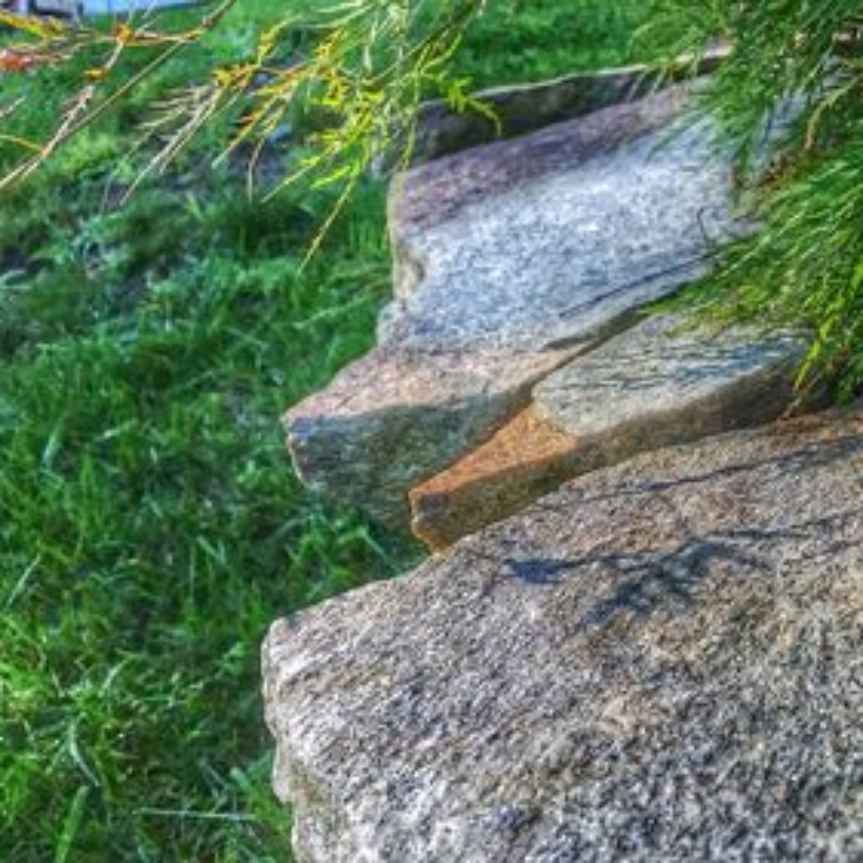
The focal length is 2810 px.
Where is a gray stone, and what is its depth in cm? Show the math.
Location: (511, 287)
Endpoints: (305, 480), (686, 121)
Size in pixels = sqrt((686 - 305)^2 + (480 - 121)^2) = 523 px
Real size ≈ 37.9 cm
Depth = focal length * real size / size in pixels = 2810 * 37.9 / 523 = 203.6 cm
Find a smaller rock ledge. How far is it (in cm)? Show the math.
Location: (612, 419)
Endpoints: (413, 508), (803, 339)
Size in pixels = sqrt((803 - 413)^2 + (508 - 339)^2) = 425 px
Real size ≈ 26.1 cm
Depth = focal length * real size / size in pixels = 2810 * 26.1 / 425 = 172.6 cm
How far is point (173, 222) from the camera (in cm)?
274.2
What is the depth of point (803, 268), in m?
1.625
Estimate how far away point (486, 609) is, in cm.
151.8
